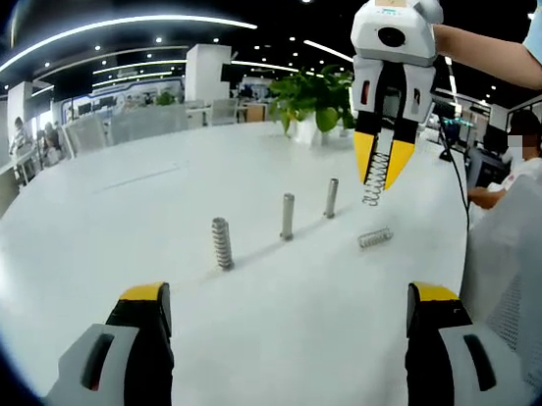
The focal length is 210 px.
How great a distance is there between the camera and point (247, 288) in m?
0.19

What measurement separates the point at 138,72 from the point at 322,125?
6.13m

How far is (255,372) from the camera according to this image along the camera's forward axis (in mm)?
113

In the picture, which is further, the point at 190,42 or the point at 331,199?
the point at 190,42

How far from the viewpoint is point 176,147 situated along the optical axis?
0.68 metres

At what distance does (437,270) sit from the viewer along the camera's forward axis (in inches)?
7.37

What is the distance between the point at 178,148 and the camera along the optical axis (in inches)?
25.84

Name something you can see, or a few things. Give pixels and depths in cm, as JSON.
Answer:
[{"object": "bare metal pin", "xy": [288, 217], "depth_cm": 23.7}, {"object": "loose spring", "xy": [374, 237], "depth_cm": 23.8}, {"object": "green plant", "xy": [316, 99], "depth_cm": 58.4}]

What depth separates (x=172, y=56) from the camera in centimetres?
413.5

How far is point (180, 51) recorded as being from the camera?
4.11 m

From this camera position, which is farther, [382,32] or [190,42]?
[190,42]

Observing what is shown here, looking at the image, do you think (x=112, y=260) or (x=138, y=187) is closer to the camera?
(x=112, y=260)

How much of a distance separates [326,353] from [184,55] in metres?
6.34

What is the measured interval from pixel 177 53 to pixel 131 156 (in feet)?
18.47

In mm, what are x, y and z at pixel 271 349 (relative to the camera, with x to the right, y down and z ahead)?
(-1, 112, 130)

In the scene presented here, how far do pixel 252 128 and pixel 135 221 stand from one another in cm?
86.1

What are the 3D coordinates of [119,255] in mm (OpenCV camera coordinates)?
(-192, 67, 205)

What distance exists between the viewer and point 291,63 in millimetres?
5056
